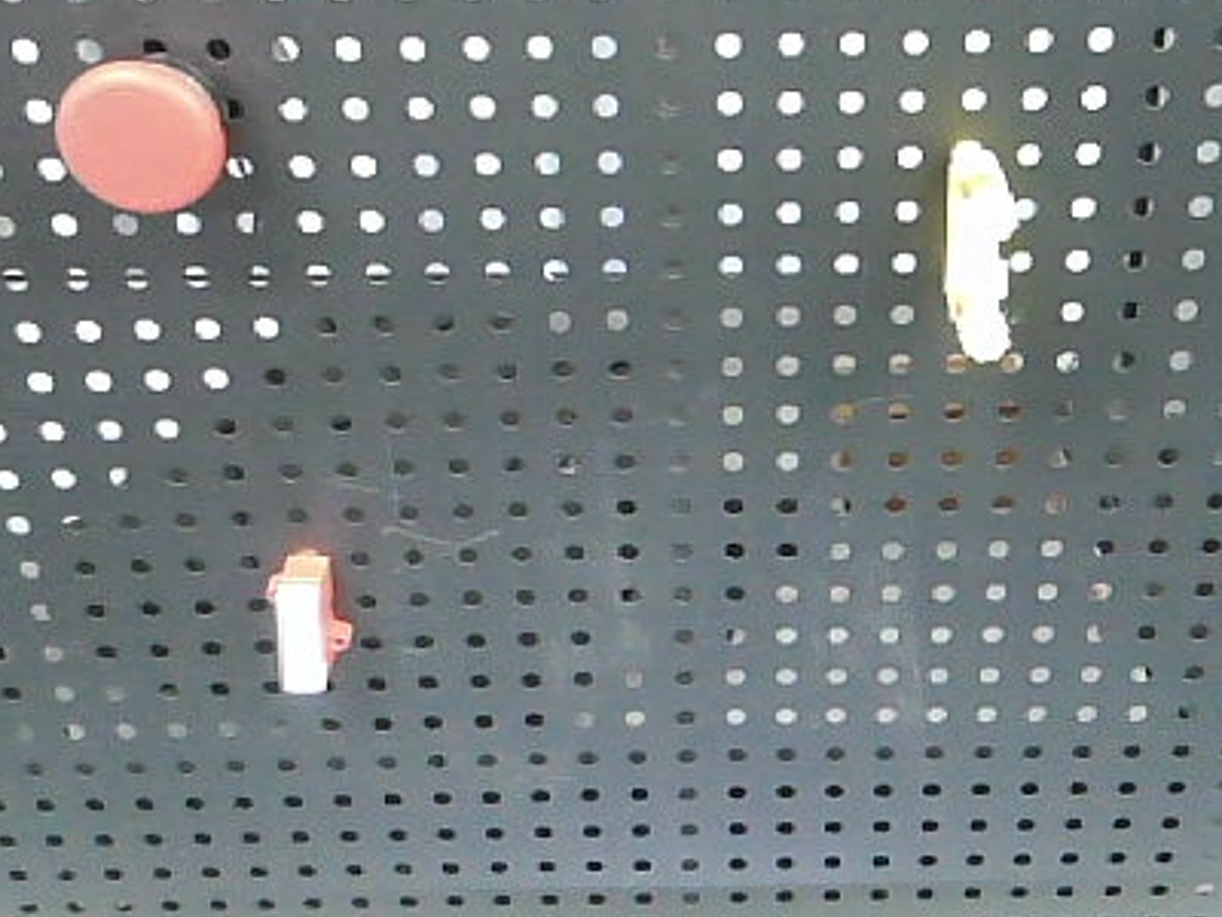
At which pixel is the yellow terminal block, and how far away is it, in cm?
(976, 276), 36.7 cm
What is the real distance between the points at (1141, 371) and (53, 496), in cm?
31.5
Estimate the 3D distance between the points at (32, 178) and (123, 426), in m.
0.076
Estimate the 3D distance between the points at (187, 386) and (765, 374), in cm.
16.1
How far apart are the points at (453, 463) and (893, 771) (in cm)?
17.7
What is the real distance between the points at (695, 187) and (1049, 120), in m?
0.094
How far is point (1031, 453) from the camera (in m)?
0.434
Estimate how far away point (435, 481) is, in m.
0.435
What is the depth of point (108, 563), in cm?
44.6
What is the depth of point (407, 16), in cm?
37.2
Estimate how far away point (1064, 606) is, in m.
0.457
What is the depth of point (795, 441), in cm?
43.4
